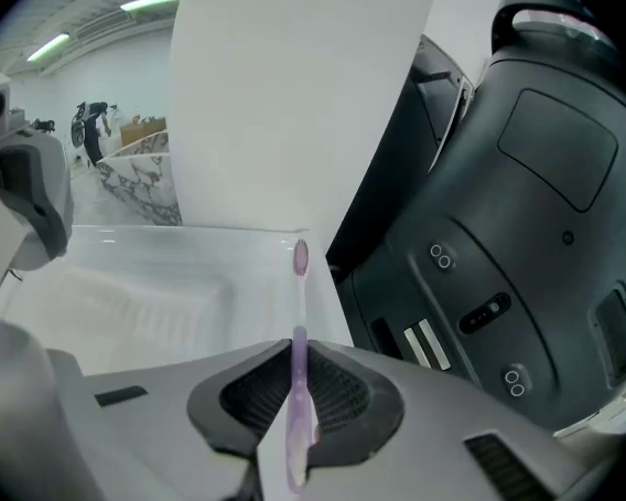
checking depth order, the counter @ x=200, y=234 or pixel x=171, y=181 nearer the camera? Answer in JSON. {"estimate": "counter @ x=200, y=234"}
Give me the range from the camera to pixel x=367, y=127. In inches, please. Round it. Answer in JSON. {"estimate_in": 6}
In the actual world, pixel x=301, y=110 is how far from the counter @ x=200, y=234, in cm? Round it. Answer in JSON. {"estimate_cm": 19}
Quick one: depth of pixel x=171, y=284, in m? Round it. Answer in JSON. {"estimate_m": 0.17}
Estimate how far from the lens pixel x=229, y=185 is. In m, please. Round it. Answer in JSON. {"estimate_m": 0.18}
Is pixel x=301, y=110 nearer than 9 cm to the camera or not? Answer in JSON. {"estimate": false}
